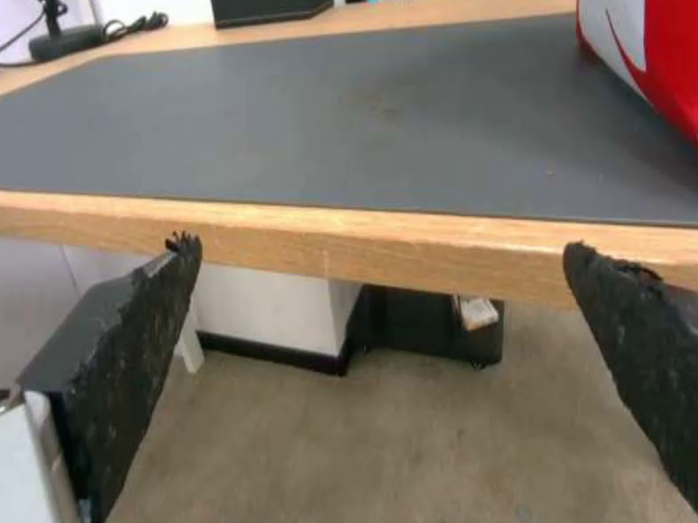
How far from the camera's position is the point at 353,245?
226 millimetres

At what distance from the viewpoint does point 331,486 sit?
3.319 ft

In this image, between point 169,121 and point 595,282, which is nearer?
point 595,282

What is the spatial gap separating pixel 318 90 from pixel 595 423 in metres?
0.978

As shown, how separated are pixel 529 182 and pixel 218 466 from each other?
41.27 inches

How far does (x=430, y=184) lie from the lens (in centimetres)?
24.3

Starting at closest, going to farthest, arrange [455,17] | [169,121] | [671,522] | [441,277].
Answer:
1. [441,277]
2. [169,121]
3. [455,17]
4. [671,522]

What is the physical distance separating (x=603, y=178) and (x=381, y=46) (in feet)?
1.074

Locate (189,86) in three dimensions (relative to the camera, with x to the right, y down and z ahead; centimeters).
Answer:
(-18.3, -15.1, 48.9)

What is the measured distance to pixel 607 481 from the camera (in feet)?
3.085

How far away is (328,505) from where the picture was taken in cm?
98.0

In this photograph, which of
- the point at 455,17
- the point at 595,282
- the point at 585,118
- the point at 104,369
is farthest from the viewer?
the point at 455,17

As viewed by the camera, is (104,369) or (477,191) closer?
(104,369)

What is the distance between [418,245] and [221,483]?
1.000 meters

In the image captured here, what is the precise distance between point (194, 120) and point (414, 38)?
0.265 meters

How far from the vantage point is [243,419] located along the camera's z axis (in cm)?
118.7

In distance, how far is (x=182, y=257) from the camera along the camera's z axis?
111mm

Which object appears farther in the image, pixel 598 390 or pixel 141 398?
pixel 598 390

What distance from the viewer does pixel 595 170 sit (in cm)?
22.7

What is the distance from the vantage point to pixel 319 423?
3.755ft

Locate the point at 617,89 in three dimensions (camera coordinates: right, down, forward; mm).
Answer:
(188, -90, 301)

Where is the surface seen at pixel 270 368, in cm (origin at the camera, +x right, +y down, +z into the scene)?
(-23.8, 24.5, 131.2)

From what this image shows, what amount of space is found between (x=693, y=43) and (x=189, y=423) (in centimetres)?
124.2
